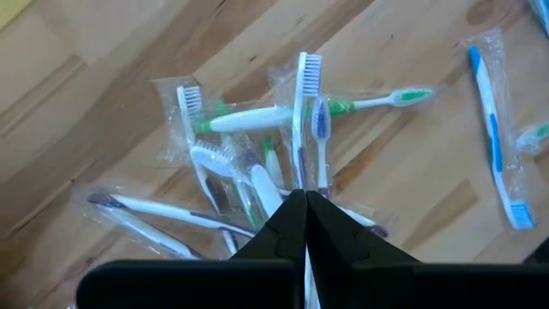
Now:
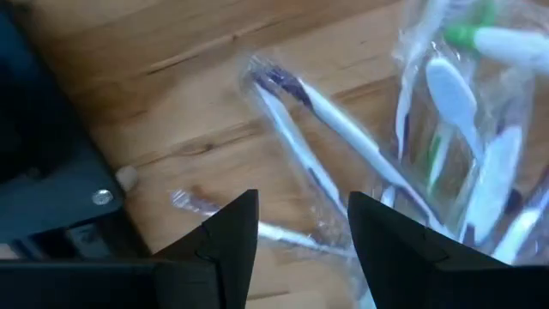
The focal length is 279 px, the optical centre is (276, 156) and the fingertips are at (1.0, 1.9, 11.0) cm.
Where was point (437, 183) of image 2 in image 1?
[252, 213]
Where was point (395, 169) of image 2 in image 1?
[208, 219]
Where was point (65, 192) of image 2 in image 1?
out of view
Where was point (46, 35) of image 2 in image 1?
out of view
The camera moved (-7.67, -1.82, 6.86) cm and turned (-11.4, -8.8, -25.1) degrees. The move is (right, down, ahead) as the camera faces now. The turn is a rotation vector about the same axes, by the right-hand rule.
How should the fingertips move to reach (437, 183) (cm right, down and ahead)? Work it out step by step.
In image 1: (252, 213)
Lens distortion: small
With the camera's turn undone = (252, 213) rotated by (11.4, 8.8, 25.1) degrees = (284, 152)
Disparity in x = 284 − 437 = -153 px
Pixels from centre = 284 − 276 = 8 px
Depth = (focal length × move right − pixels from centre × move ahead) / disparity = (279 × (-7.67) − 8 × 6.86) / (-153) = (-2139.93 − 54.88) / (-153) = -2194.81 / (-153) = 14.3 cm
Right of the camera = (x − centre x) × depth / focal length = (437 − 276) × 14.3 / 279 = 8.3 cm
Down from the camera = (y − centre y) × depth / focal length = (183 − 156) × 14.3 / 279 = 1.4 cm
From the fingertips = (right, down, depth) − fingertips = (8.3, 1.4, 14.3) − (1.0, 1.9, 11.0) = (7.3, -0.5, 3.3) cm
Is that point where the fingertips would close? no
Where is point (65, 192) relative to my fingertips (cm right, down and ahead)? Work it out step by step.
In image 1: out of view, so can't triangulate
Depth ≈ 14.8 cm
Right of the camera = (x − centre x) × depth / focal length = (65 − 276) × 14.8 / 279 = -11.2 cm
Down from the camera = (y − centre y) × depth / focal length = (192 − 156) × 14.8 / 279 = 1.9 cm
From the fingertips = (right, down, depth) − fingertips = (-11.2, 1.9, 14.8) − (1.0, 1.9, 11.0) = (-12.2, 0.0, 3.8) cm
Is that point where the fingertips would close? no
